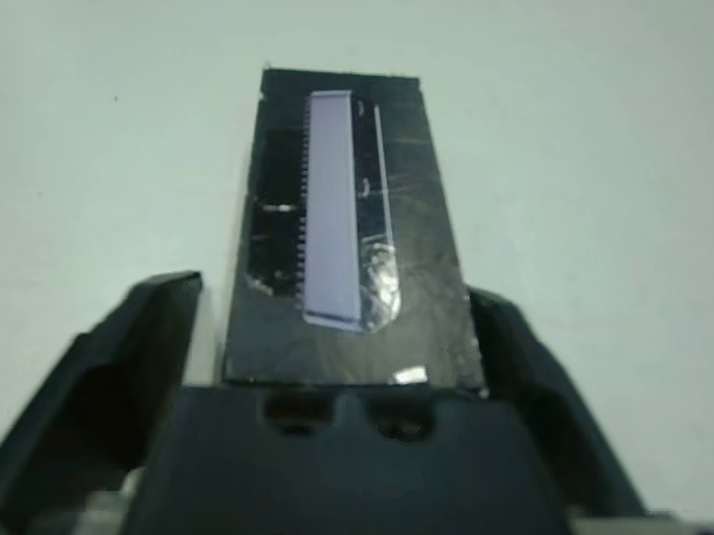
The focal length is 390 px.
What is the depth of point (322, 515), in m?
0.04
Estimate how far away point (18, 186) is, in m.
0.13
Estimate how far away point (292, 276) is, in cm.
8.5
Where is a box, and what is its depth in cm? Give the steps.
Pixel: (348, 294)
Endpoints: (242, 226), (450, 231)
Span in the image = √((450 - 242)² + (231 - 226)²) = 208 px
Physical span ≈ 4.9 cm
Depth = focal length · physical span / span in the image = 390 · 4.9 / 208 = 9.2 cm
